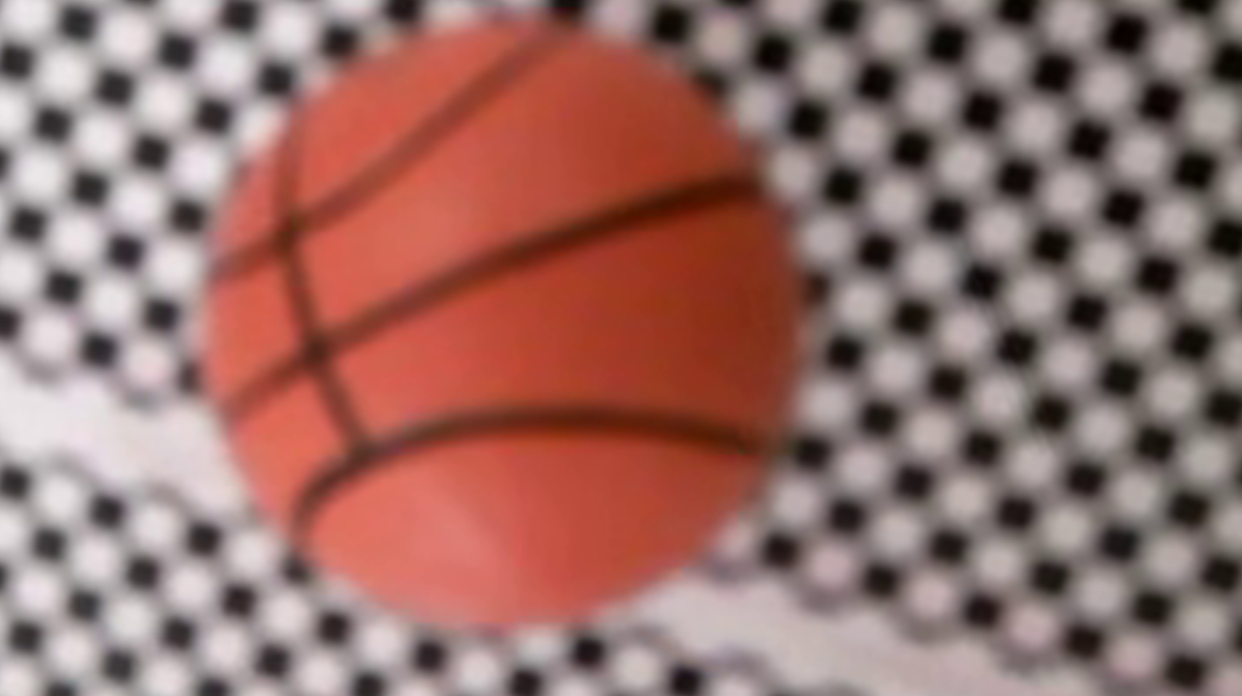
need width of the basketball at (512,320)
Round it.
5 cm
